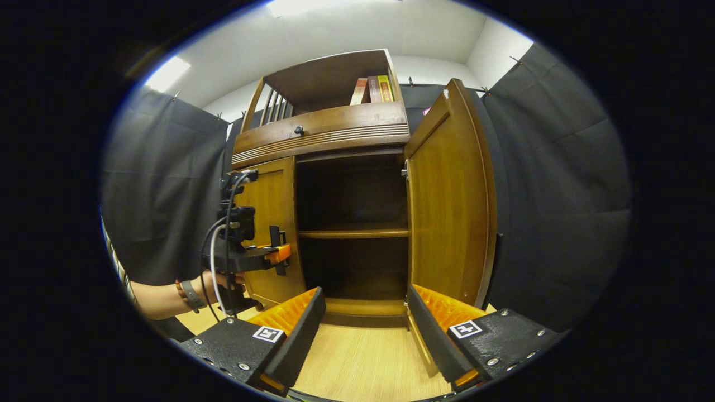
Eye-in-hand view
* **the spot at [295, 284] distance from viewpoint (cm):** 45.8
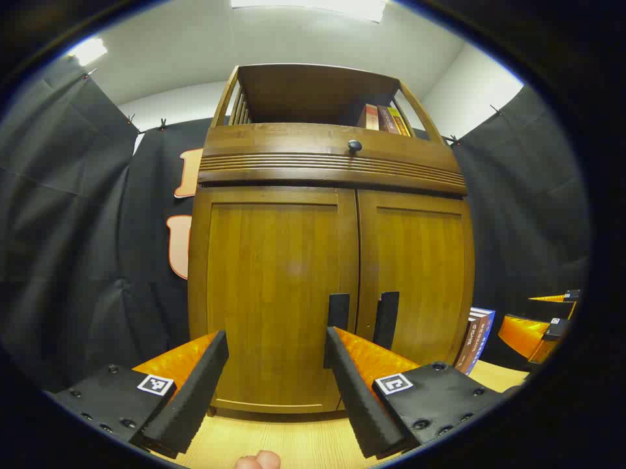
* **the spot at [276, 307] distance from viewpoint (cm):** 32.3
